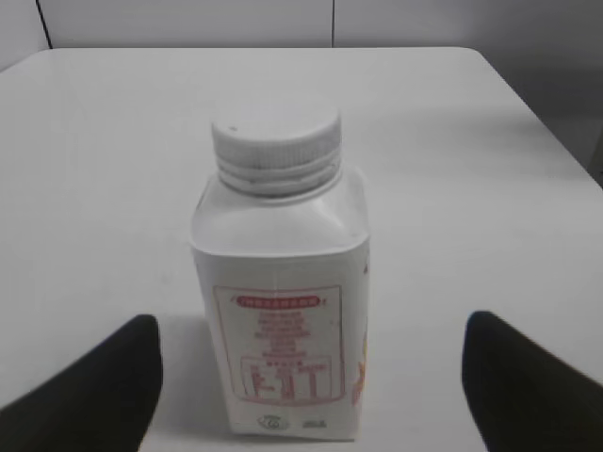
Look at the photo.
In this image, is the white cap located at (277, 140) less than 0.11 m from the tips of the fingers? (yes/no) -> Yes
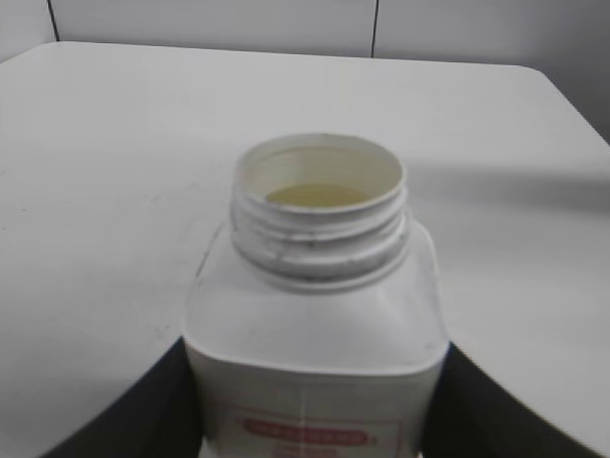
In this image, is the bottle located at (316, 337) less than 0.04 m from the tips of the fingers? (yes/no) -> Yes
